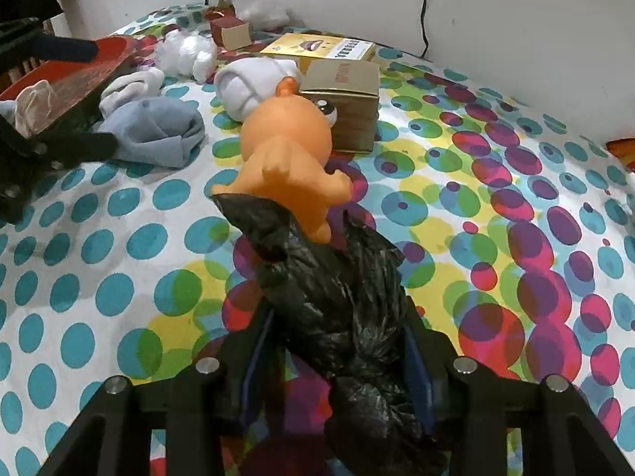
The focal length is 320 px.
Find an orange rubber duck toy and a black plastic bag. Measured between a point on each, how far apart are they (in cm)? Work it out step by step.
Orange rubber duck toy: pixel (287, 137), depth: about 13.2 cm
Black plastic bag: pixel (341, 306), depth: about 9.7 cm
Difference in the image plane: about 6.6 cm
Depth difference = 13.2 - 9.7 = 3.5 cm
Total distance = sqrt(difference in the image plane^2 + depth difference^2) = sqrt(6.6^2 + 3.5^2) = 7.5 cm
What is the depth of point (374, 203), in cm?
16.7
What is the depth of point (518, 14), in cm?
20.1
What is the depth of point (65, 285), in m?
0.128
